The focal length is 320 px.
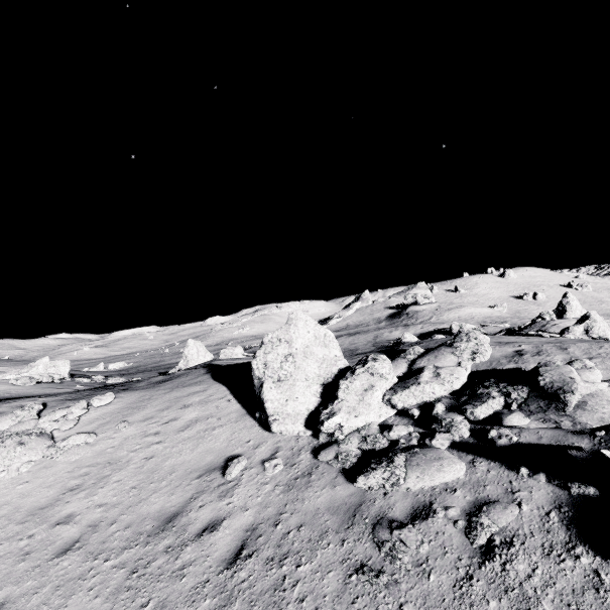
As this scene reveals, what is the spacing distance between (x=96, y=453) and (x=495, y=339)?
15.2m

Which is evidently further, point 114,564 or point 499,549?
point 114,564

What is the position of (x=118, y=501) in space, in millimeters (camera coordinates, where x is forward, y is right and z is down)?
(8010, -4724, 5027)

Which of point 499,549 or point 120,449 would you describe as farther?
point 120,449

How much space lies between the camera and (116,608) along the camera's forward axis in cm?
530

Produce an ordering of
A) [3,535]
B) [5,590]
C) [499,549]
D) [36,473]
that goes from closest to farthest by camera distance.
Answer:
[499,549] → [5,590] → [3,535] → [36,473]

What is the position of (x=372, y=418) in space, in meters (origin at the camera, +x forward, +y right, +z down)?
(8.28, 1.73, 2.98)

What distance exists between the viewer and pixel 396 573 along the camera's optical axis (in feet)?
15.0

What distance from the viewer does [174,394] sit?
14.0 m

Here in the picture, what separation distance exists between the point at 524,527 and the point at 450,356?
5.49m

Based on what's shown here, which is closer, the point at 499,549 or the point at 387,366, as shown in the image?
the point at 499,549

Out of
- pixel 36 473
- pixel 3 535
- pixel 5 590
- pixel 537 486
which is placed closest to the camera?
pixel 537 486

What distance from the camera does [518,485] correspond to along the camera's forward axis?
210 inches

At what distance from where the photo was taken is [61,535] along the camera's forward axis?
23.8ft

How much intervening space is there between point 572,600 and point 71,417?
15696 mm

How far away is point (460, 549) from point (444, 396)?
13.1 ft

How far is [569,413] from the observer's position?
611 centimetres

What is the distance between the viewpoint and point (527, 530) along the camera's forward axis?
460cm

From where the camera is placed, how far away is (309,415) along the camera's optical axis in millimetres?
9169

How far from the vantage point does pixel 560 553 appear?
422cm

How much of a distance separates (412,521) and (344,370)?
511 cm

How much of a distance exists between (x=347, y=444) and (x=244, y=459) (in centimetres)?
276

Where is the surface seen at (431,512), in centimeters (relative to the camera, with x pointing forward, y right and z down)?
(535, 209, 349)
